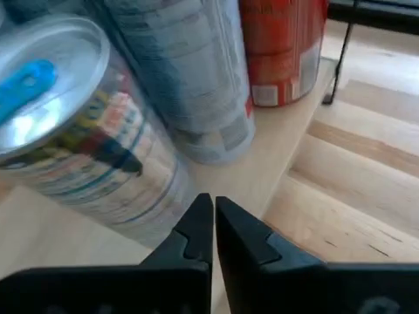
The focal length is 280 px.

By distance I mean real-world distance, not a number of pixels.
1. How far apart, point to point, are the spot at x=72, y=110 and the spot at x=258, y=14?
Approximately 10.7 cm.
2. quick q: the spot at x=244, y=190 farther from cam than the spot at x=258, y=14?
Yes.
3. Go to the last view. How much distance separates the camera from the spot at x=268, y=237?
Approximately 7.1 cm.
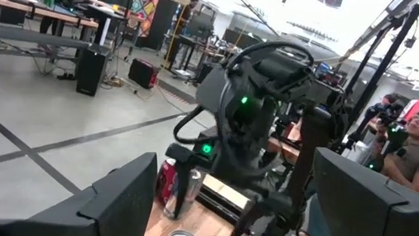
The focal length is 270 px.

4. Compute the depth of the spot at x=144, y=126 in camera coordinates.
Approximately 348.1 cm.
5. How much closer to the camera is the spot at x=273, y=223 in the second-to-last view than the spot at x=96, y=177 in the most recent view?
195.4 cm.
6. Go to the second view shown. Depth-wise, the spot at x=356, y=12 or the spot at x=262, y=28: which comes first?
The spot at x=356, y=12.
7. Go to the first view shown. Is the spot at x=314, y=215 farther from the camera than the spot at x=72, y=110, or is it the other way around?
The spot at x=314, y=215.
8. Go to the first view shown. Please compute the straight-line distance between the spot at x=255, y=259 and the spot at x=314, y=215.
Approximately 17.2 cm.
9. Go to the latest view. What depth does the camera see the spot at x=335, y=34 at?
Approximately 520.8 cm.
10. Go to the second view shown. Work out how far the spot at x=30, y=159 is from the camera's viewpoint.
Approximately 202.2 cm.
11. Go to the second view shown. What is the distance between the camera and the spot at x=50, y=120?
Approximately 267.3 cm.
